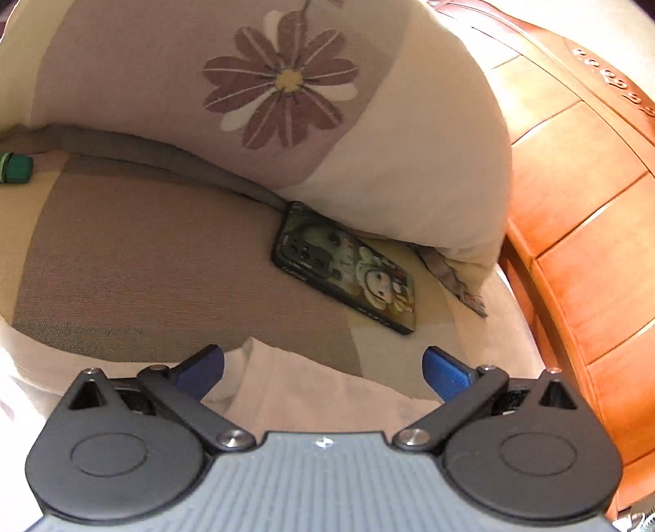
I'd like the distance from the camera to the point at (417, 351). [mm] ~250mm
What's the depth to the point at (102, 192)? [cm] ~15.6cm
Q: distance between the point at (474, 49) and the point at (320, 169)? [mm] ~831mm
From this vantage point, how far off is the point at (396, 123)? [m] ~0.232m
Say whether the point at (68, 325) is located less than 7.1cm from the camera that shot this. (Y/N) N
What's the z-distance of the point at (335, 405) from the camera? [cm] ~17.1cm
